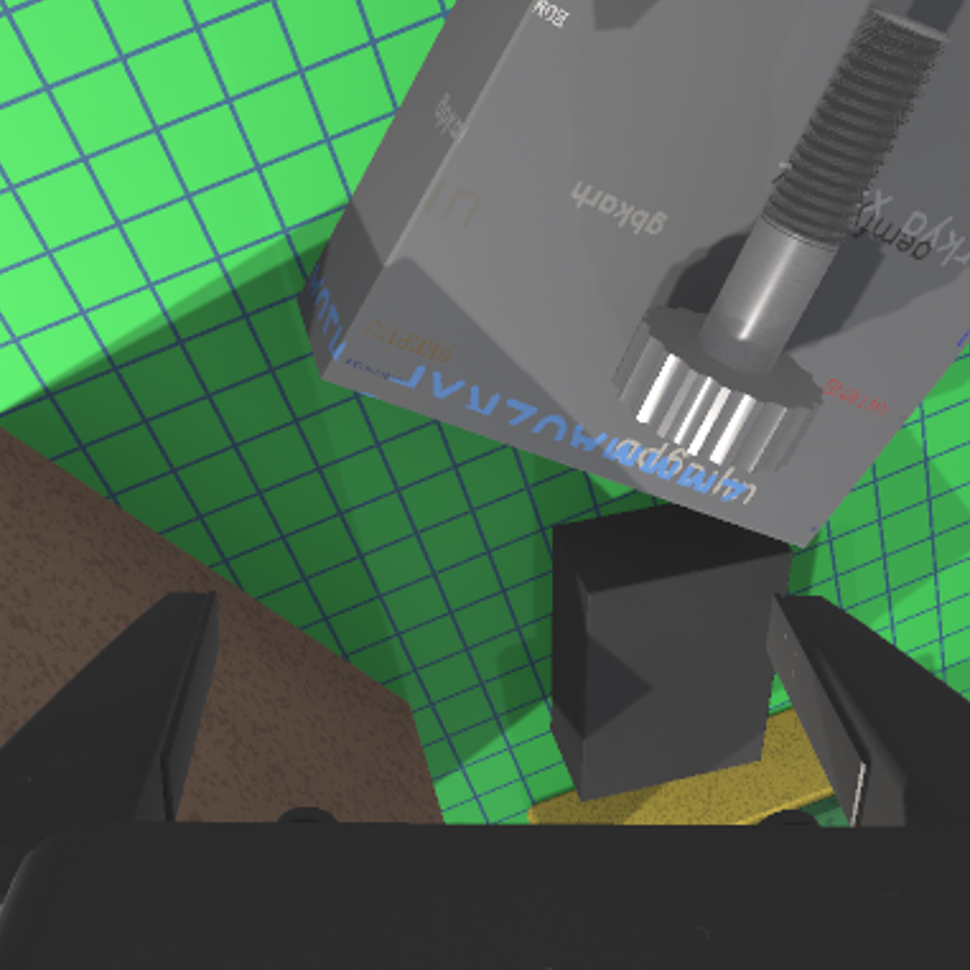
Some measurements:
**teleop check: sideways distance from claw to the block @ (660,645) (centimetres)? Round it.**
Roughly 6 centimetres to the right for the block @ (660,645).

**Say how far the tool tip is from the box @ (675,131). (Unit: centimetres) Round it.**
Around 12 centimetres to the box @ (675,131).

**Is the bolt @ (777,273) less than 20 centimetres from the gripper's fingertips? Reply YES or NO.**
YES

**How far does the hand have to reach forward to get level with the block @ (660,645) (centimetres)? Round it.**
Roughly 15 centimetres ahead of the tips.

